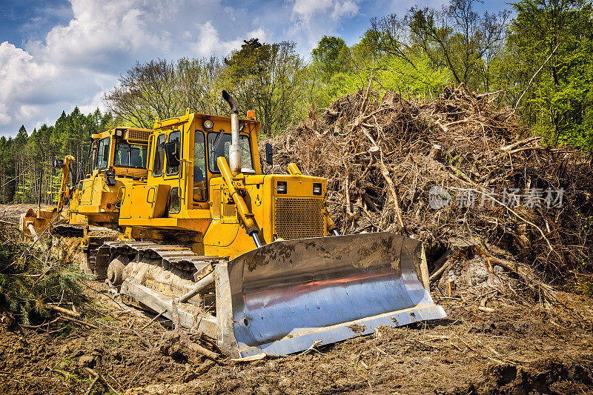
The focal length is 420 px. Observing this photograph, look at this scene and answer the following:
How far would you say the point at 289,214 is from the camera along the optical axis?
227 inches

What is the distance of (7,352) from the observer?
3.93m

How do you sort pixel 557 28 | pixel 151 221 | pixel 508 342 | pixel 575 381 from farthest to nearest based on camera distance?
1. pixel 557 28
2. pixel 151 221
3. pixel 508 342
4. pixel 575 381

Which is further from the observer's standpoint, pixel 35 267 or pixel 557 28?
pixel 557 28

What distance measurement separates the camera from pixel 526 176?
8.23 m

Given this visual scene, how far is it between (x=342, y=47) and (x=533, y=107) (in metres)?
22.2

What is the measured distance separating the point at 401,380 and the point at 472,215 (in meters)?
4.88

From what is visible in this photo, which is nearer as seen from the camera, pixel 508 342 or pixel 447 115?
pixel 508 342

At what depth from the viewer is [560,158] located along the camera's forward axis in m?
8.82

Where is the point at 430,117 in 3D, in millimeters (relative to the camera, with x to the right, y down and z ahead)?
(3152, -1886, 9922)

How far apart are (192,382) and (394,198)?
5740mm

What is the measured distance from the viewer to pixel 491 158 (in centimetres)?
841

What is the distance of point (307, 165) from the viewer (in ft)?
36.4

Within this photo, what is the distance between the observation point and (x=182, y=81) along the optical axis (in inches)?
1112

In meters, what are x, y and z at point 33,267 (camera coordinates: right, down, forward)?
(-3.30, 0.88, 5.29)

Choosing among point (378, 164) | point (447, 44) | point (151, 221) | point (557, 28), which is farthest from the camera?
point (447, 44)

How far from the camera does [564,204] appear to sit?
8.25 metres

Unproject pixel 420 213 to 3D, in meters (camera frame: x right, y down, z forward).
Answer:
(2.46, 0.32, 8.35)

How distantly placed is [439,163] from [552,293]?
3.13 m

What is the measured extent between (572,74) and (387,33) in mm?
12436

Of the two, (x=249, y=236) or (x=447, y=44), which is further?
(x=447, y=44)

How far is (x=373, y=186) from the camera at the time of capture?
923 centimetres

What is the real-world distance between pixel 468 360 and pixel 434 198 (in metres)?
4.29
